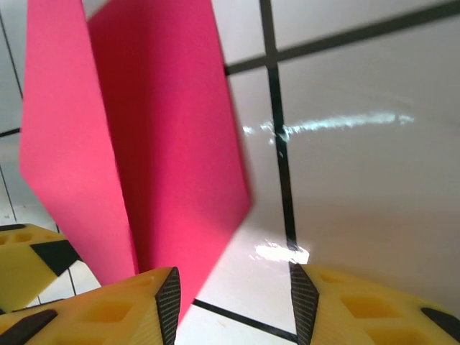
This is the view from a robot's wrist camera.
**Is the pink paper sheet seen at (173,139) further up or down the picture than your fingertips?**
up

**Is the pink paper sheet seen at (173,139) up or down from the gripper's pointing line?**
up

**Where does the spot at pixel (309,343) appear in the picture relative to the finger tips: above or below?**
below

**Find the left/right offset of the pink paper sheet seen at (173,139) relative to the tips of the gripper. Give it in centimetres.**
left by 2.6 cm

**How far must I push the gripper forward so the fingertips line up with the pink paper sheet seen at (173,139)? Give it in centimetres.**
4.6 cm

